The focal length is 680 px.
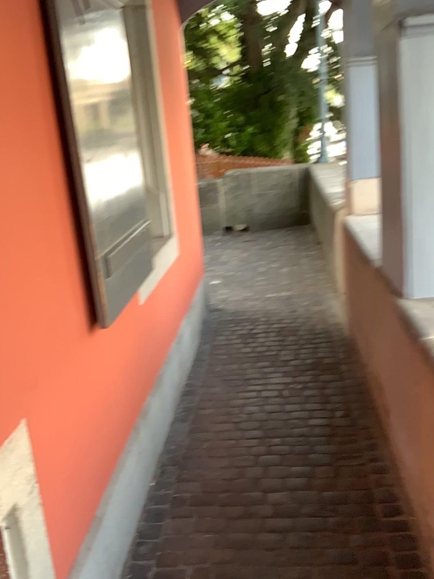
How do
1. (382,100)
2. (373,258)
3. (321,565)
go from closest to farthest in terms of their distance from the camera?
(321,565) < (382,100) < (373,258)

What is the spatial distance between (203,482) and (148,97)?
1876 millimetres

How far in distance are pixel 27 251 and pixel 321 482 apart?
1579 millimetres

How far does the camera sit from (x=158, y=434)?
3.06 meters

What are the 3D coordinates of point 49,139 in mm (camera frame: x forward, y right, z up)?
(1919, -465, 415)

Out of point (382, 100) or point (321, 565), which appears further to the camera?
point (382, 100)

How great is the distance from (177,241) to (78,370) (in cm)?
216

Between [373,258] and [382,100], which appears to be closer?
[382,100]

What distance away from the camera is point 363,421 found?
10.4 feet

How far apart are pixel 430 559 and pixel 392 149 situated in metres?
1.40

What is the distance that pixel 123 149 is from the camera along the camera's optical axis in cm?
263

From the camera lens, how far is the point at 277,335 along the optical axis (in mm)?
4480

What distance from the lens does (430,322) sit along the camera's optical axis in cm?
224

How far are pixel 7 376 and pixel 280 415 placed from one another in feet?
6.57

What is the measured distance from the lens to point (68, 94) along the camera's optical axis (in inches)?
77.7

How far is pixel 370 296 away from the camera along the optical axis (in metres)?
3.22

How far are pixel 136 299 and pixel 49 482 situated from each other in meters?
1.16

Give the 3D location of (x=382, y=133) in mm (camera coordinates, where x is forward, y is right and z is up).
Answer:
(2595, 614, 578)

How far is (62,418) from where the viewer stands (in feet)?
6.00

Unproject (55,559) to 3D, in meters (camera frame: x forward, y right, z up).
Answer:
(1.68, -0.41, -0.68)

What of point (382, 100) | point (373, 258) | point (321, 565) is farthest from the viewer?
point (373, 258)

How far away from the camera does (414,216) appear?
8.04 ft
